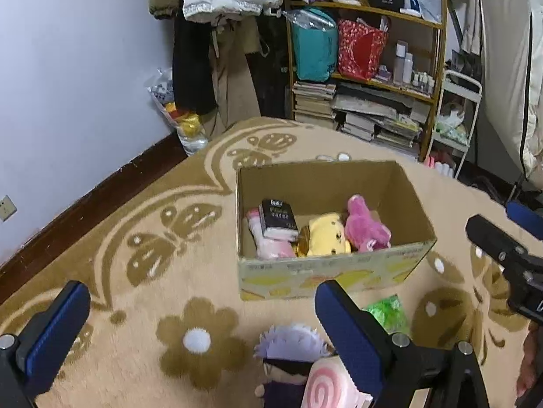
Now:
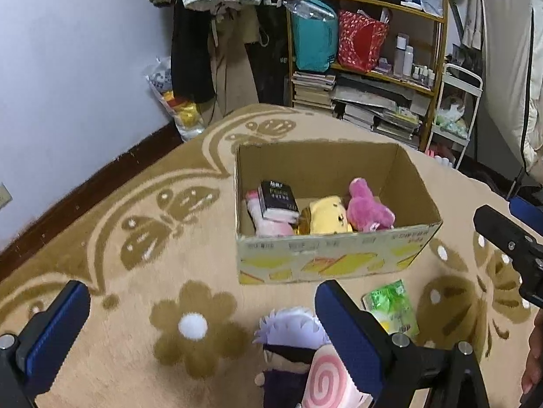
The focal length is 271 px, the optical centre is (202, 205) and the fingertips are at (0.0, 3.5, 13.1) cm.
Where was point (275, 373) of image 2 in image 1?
[274, 385]
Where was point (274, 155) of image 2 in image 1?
[274, 176]
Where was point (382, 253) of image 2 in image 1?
[377, 270]
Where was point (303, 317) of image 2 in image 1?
[301, 331]
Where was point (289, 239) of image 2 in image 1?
[288, 261]
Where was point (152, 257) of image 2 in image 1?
[157, 275]
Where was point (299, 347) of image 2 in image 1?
[297, 360]
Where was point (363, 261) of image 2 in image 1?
[359, 278]
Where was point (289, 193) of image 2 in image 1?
[289, 211]
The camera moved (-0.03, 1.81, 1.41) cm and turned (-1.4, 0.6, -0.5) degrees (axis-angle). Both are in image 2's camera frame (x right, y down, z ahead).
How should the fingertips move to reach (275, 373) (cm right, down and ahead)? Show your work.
Match in image 1: (274, 385)
Lens distortion: too large to triangulate
Estimated depth: about 22.0 cm
Right of the camera: about 7.1 cm
Down from the camera: about 16.4 cm
Offset = (right, down, depth) - fingertips = (7.1, 16.4, 22.0) - (0.0, 3.5, 13.1) = (7.1, 12.9, 8.9) cm
If I closed now, would that point be between the fingertips? no
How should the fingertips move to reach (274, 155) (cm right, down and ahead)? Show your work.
Match in image 1: (274, 176)
Lens distortion: too large to triangulate
Estimated depth: about 34.6 cm
Right of the camera: about 9.4 cm
Down from the camera: about -6.6 cm
Offset = (right, down, depth) - fingertips = (9.4, -6.6, 34.6) - (0.0, 3.5, 13.1) = (9.4, -10.1, 21.5) cm
If I closed now, would that point be between the fingertips? no
